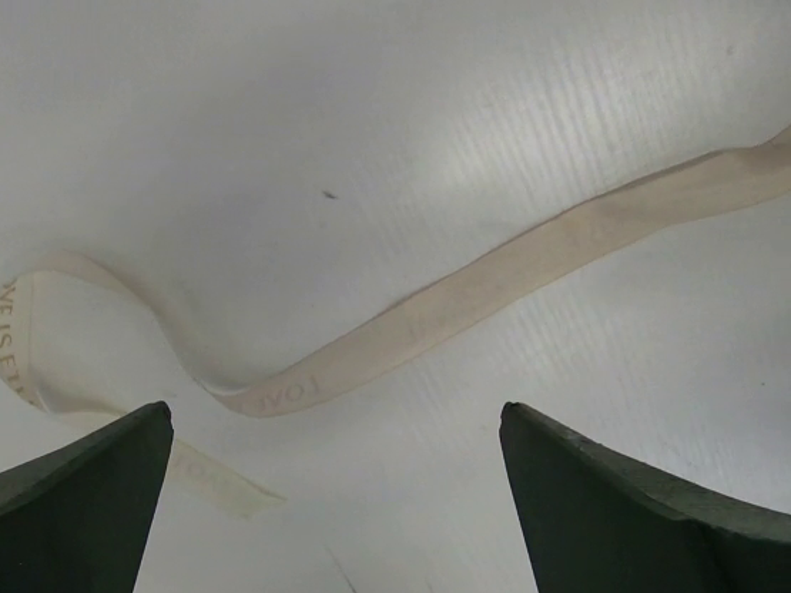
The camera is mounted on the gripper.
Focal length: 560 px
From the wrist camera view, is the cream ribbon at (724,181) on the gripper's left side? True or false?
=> False
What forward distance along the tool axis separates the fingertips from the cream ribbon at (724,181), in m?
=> Around 0.114 m
